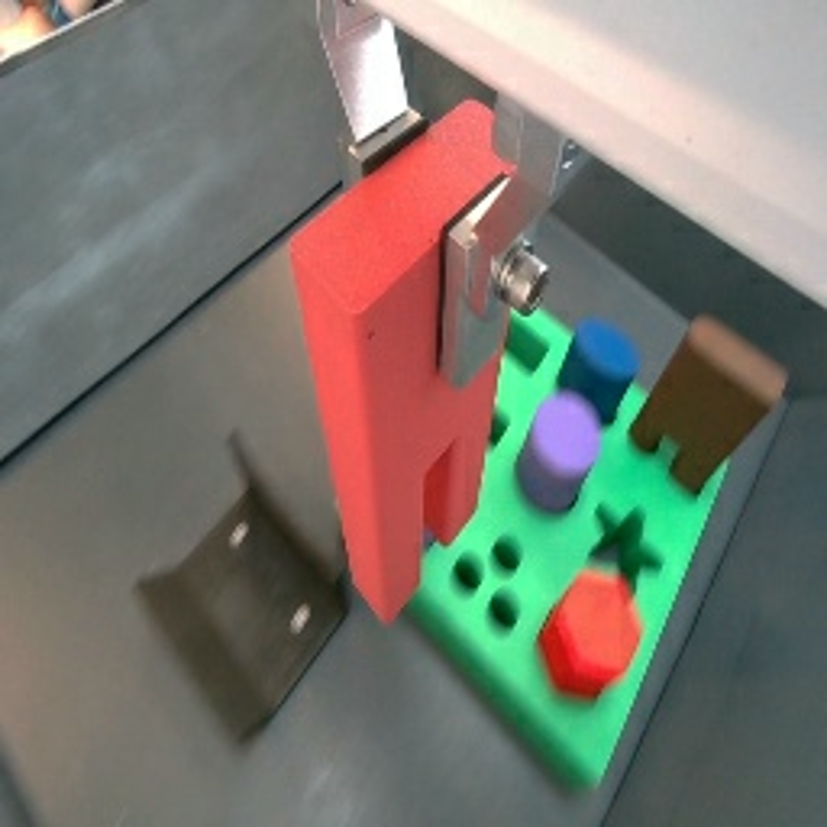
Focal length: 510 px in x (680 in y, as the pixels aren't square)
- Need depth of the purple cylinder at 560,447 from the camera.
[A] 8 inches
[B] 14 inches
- [B]
